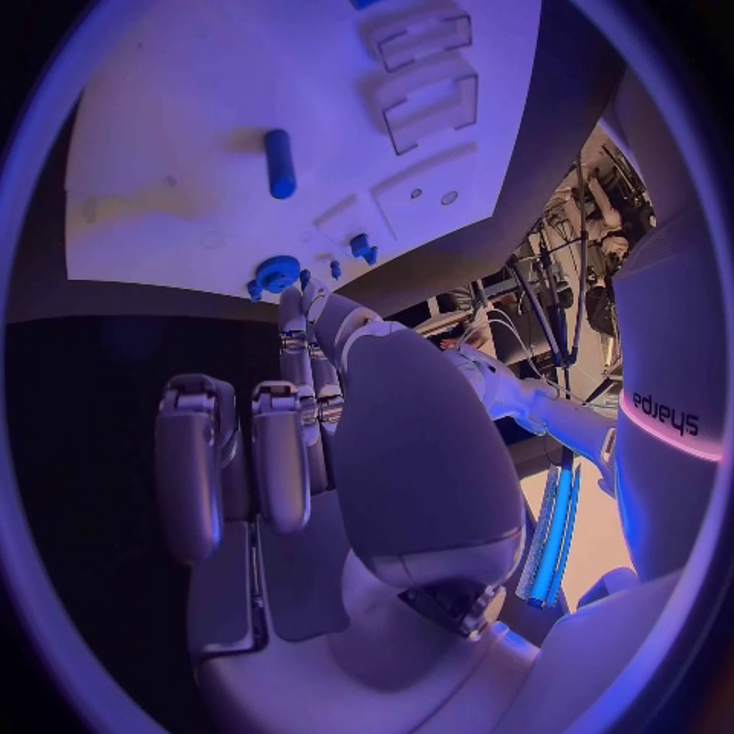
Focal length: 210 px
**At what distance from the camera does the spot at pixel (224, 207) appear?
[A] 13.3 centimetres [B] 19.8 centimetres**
A

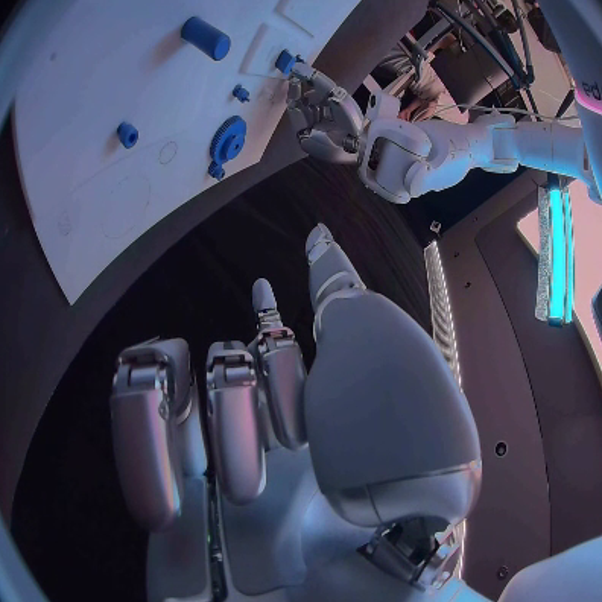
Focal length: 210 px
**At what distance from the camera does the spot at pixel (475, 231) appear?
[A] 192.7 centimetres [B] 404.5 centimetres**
A

